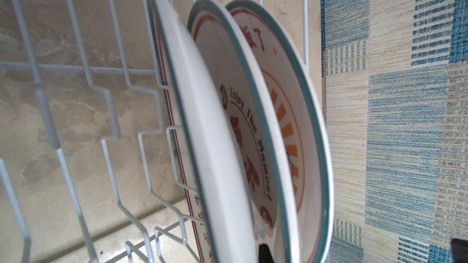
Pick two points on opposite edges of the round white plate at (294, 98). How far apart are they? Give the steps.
Real size ≈ 11.9 cm
Edges: (259, 5), (326, 253)
Size in pixels = sqrt((326 - 259)^2 + (253 - 5)^2) = 257 px
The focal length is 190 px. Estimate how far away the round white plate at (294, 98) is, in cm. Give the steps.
Depth = focal length * real size / size in pixels = 190 * 11.9 / 257 = 8.8 cm
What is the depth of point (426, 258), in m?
0.480
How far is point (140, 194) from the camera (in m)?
0.194
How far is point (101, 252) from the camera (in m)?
0.173
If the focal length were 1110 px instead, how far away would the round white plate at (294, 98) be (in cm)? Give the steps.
Depth = focal length * real size / size in pixels = 1110 * 11.9 / 257 = 51.4 cm
